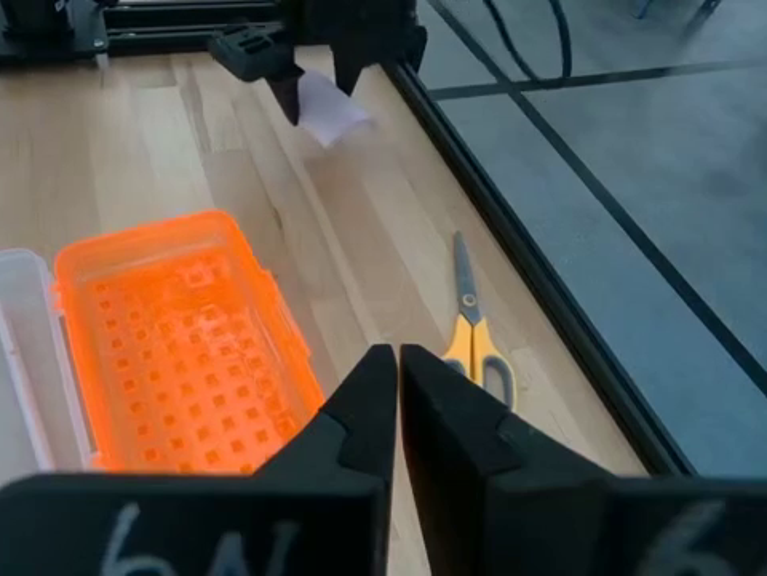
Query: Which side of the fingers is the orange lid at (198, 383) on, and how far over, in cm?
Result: Left 10.9 centimetres.
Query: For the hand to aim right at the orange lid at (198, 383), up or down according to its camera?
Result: Down.
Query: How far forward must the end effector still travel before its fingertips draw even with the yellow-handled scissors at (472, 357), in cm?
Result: Approximately 26.8 centimetres.
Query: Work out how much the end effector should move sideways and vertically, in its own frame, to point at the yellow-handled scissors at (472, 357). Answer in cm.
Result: Right 9.3 centimetres and down 13.8 centimetres.
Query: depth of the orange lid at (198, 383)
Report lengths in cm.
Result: Approximately 35.9 centimetres.
